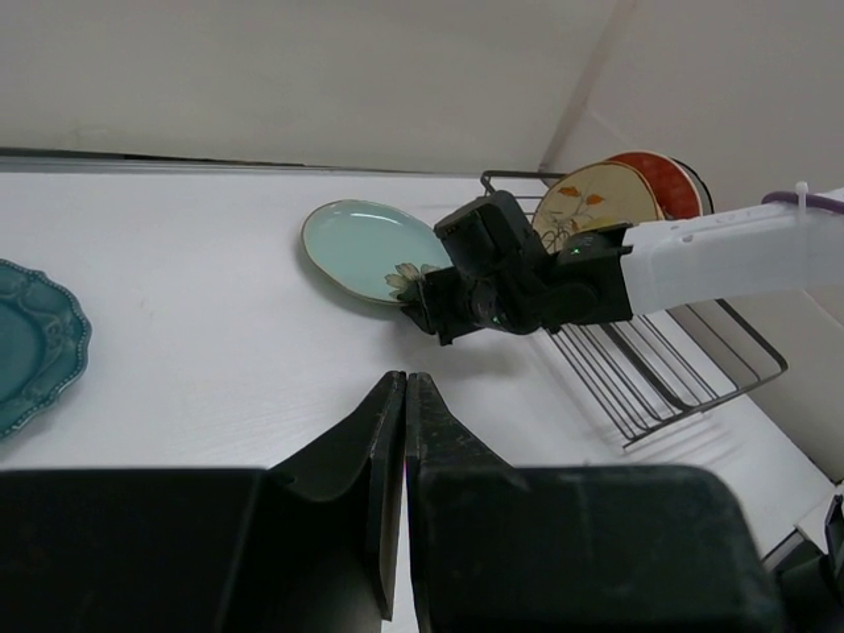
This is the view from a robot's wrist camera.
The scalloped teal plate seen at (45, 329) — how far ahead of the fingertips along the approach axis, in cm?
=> Around 18.7 centimeters to go.
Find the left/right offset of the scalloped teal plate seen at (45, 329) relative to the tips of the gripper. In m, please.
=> From here, 0.314 meters left.
